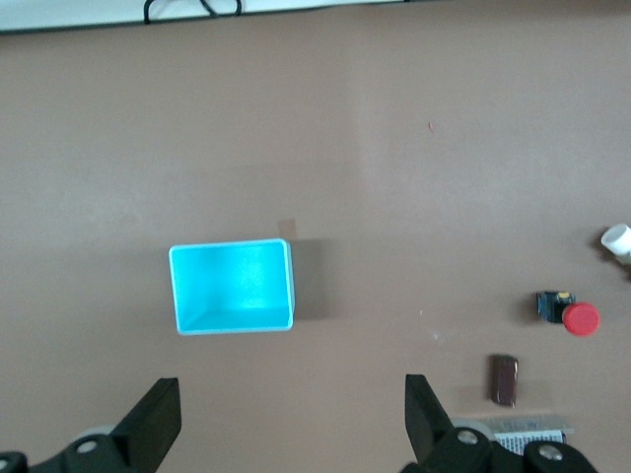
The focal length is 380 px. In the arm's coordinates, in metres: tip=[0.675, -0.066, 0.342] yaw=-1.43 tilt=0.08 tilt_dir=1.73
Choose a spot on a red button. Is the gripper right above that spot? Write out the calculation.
Red button: pixel (582, 317)
Where the gripper would land: (333, 263)
Gap right in the picture: about 0.282 m
Gap up in the picture: about -0.053 m
Picture right, in the arm's axes = (cos(yaw), sin(yaw)) = (cos(-1.43), sin(-1.43)) = (0.140, -0.990)
Picture up, in the arm's axes = (-sin(yaw), cos(yaw)) = (0.990, 0.140)
Move = gap right * picture right + gap up * picture up = 0.282 * (0.140, -0.990) + (-0.053) * (0.990, 0.140) = (-0.013, -0.287) m
Target = tip + move = (0.675, -0.066) + (-0.013, -0.287) = (0.662, -0.353) m
Distance to move = sqrt((-0.013)^2 + (-0.287)^2) = 0.287 m
Lined up (within 0.02 m)? 0.287 >= 0.02, so no
